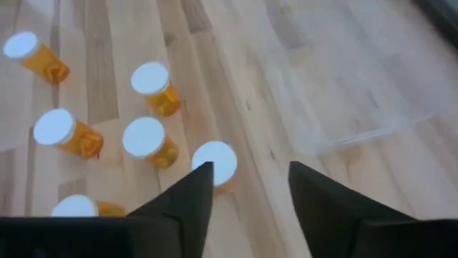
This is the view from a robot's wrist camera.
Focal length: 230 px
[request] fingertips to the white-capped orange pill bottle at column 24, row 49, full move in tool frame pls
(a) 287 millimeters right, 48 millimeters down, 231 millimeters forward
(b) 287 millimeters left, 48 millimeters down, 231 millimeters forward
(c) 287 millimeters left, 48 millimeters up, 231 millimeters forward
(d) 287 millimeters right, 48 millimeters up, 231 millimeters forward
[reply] (c) 287 millimeters left, 48 millimeters up, 231 millimeters forward
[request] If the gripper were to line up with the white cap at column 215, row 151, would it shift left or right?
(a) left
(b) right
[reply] (a) left
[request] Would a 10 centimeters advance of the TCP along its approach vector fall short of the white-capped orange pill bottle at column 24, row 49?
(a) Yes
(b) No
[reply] (a) Yes
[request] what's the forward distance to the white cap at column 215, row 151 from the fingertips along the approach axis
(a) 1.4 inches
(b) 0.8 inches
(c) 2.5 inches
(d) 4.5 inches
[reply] (d) 4.5 inches
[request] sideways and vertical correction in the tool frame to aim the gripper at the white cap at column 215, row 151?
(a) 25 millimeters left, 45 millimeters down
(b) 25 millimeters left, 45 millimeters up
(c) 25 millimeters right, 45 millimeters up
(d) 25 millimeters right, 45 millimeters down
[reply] (a) 25 millimeters left, 45 millimeters down
